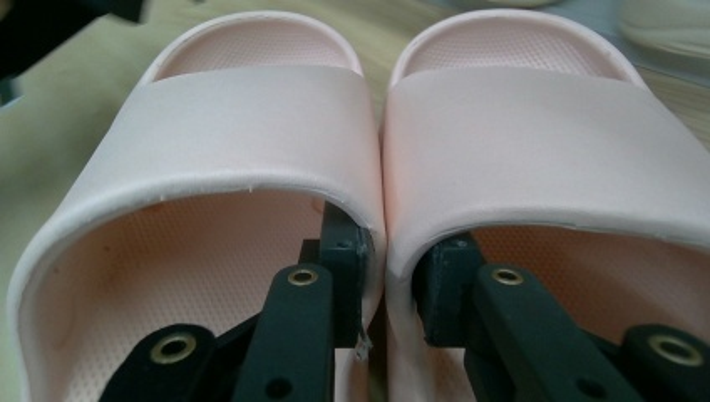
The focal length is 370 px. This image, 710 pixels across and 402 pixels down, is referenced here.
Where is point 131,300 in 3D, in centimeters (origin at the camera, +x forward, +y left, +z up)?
(12.8, 7.9, -3.5)

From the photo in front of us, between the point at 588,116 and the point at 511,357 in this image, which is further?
the point at 588,116

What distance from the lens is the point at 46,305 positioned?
8.7cm

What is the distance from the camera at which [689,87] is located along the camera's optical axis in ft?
0.532

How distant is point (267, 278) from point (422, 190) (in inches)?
4.11

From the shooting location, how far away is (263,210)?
173mm

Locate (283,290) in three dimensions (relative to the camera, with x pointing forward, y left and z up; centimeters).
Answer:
(6.7, 1.3, -1.6)

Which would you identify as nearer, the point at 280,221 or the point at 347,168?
the point at 347,168

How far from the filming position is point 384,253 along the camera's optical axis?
0.291 ft

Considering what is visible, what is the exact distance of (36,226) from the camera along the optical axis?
0.235m

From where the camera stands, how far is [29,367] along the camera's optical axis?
0.088 meters

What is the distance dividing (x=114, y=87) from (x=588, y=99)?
33.0 centimetres

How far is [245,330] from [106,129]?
10.64 inches

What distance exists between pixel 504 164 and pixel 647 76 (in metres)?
0.150

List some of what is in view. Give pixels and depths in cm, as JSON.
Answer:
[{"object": "slides", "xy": [380, 233], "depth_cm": 8.7}]

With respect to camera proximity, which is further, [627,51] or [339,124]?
[627,51]

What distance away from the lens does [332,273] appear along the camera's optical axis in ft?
0.257

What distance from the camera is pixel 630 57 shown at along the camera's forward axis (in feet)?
0.572
